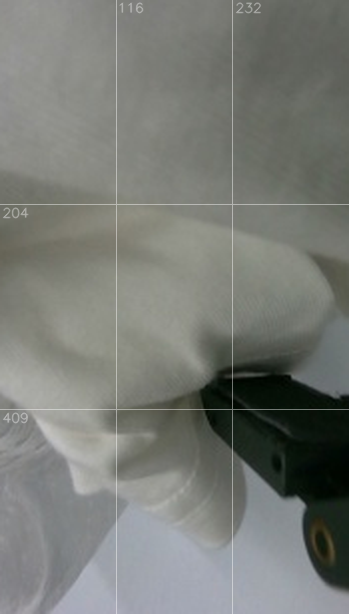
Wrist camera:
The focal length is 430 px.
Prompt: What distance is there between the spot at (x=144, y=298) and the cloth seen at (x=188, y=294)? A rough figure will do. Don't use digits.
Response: eight millimetres

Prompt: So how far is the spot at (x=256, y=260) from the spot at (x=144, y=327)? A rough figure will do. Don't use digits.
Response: twenty-four millimetres

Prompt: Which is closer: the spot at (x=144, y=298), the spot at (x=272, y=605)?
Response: the spot at (x=144, y=298)

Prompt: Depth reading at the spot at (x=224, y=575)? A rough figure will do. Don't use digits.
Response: one hundred seventy-four millimetres

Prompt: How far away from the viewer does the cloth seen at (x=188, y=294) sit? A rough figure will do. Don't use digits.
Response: eighty millimetres

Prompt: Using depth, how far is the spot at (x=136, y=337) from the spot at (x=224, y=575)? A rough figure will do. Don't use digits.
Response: one hundred thirty-seven millimetres

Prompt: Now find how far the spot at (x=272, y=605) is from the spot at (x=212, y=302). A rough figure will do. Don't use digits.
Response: one hundred forty-one millimetres

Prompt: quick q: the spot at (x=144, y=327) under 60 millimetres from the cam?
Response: nope

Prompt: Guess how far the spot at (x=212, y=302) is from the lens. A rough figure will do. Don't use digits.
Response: seventy-nine millimetres

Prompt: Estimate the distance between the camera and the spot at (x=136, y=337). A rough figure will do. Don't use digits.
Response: eighty-one millimetres

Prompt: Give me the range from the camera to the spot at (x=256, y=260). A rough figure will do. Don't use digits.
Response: seventy-eight millimetres

